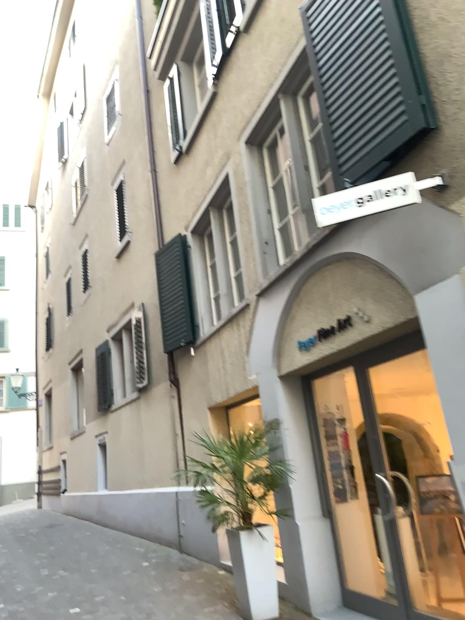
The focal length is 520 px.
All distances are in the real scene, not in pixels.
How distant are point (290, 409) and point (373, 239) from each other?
1857 mm

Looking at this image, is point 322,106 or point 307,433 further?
point 307,433

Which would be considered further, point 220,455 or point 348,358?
point 220,455

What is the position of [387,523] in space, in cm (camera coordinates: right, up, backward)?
(111, -155, -374)

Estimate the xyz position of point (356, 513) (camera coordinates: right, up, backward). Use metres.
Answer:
(1.09, -1.83, -4.63)

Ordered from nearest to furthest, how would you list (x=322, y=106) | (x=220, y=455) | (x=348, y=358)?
1. (x=322, y=106)
2. (x=348, y=358)
3. (x=220, y=455)

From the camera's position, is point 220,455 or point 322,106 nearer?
point 322,106

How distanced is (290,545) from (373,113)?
341 cm

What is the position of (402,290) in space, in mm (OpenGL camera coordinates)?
(1053, 110, -3238)

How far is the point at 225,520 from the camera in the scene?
4418 millimetres

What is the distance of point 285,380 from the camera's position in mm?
4641

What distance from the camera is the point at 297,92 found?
4801mm

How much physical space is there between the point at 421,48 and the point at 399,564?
3361 mm

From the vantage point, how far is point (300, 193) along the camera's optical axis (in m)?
4.78

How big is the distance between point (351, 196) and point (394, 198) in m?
0.24

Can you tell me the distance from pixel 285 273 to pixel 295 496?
1932mm

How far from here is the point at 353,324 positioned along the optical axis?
373 centimetres

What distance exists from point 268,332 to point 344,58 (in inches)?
93.5

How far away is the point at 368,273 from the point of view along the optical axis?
11.7 ft

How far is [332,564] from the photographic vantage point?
4.44m

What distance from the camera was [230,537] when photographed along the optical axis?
4.30m

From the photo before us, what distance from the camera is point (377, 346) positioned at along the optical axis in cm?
373

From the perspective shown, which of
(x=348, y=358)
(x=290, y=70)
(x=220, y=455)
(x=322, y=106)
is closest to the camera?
(x=322, y=106)
